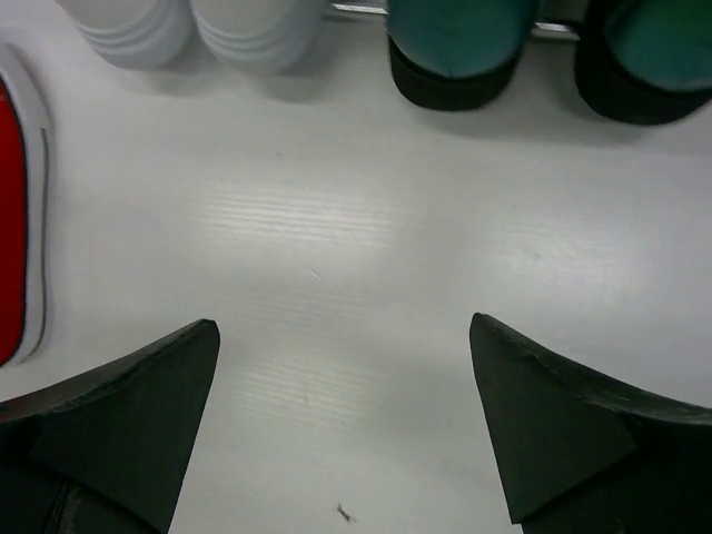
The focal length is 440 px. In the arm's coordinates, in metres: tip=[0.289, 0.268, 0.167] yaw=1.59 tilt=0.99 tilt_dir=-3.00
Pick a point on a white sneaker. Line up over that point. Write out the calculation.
White sneaker: pixel (258, 36)
Where the gripper would land: (389, 320)
Offset right in the picture ~ -0.058 m
Offset up in the picture ~ 0.152 m
Picture right, in the arm's axes = (cos(yaw), sin(yaw)) = (cos(1.59), sin(1.59)) = (-0.019, 1.000)
Picture up, in the arm's axes = (-sin(yaw), cos(yaw)) = (-1.000, -0.019)
Move = offset right * picture right + offset up * picture up = -0.058 * (-0.019, 1.000) + 0.152 * (-1.000, -0.019) = (-0.151, -0.061) m
Target = tip + move = (0.289, 0.268) + (-0.151, -0.061) = (0.138, 0.207) m
Distance to move = sqrt((-0.151)**2 + (-0.061)**2) = 0.163 m
Lined up before moving (within 0.02 m)? 0.163 >= 0.02, so no
